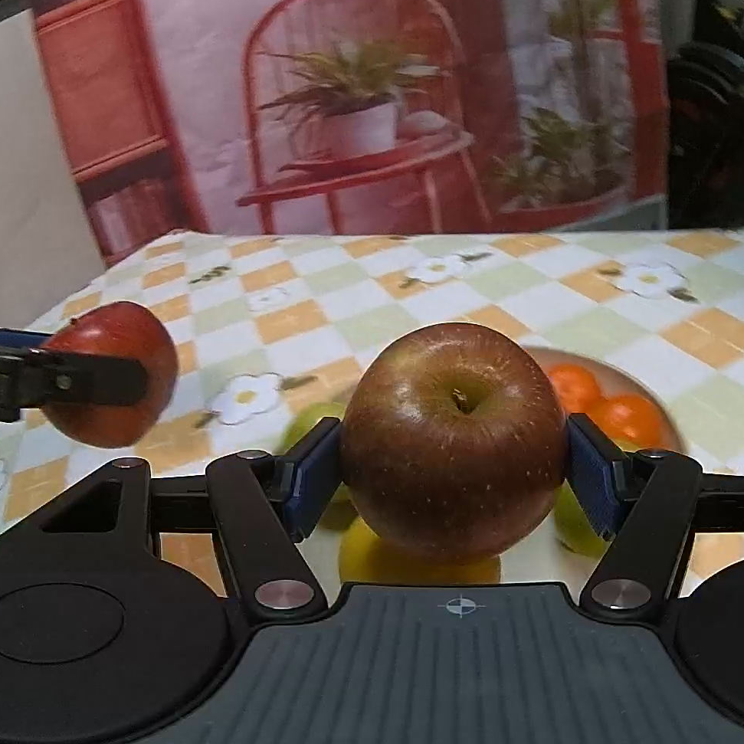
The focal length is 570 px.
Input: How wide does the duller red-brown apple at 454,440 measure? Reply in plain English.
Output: A grasp on the duller red-brown apple at 454,440 requires a jaw opening of about 5.1 centimetres.
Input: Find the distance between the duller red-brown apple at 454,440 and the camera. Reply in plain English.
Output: The distance between the camera and the duller red-brown apple at 454,440 comes out to 11.8 centimetres.
